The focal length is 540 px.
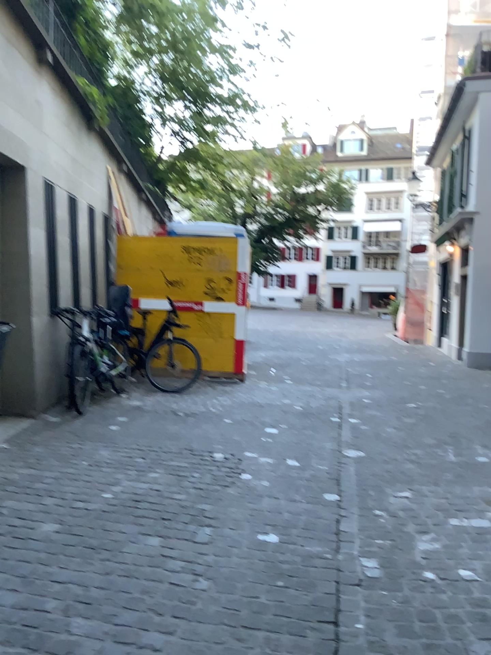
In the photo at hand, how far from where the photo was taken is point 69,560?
2.50 meters

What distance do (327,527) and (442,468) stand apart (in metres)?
1.42

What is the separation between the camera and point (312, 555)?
271 cm

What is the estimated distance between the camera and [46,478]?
356 cm

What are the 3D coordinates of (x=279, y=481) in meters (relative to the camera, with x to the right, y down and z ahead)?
(0.24, 1.10, 3.74)

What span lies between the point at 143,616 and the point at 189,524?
0.84 metres

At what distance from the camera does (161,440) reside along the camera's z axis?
15.0 feet

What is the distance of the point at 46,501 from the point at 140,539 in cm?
76

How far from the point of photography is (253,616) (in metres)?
2.19

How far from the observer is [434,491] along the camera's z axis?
360 centimetres

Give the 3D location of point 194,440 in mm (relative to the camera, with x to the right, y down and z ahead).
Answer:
(-424, 1013, 4605)

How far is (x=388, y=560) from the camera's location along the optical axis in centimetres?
268

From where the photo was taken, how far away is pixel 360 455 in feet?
14.3

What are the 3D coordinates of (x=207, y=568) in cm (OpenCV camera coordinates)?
(-17, 115, 252)

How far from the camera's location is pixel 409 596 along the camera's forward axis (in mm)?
2350
